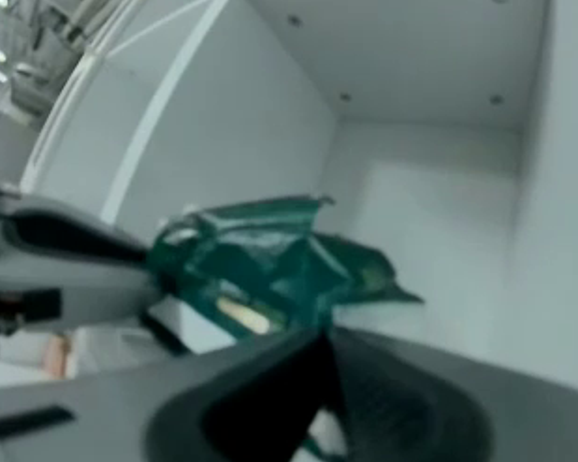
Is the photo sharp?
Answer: No, it looks soft and somewhat blurry.
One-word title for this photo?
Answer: Grasp
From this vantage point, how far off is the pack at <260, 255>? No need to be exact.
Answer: Roughly 14 cm
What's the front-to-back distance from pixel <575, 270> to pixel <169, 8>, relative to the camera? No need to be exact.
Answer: Roughly 42 cm
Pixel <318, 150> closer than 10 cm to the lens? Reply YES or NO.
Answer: NO
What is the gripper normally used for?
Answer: Grasping and holding objects
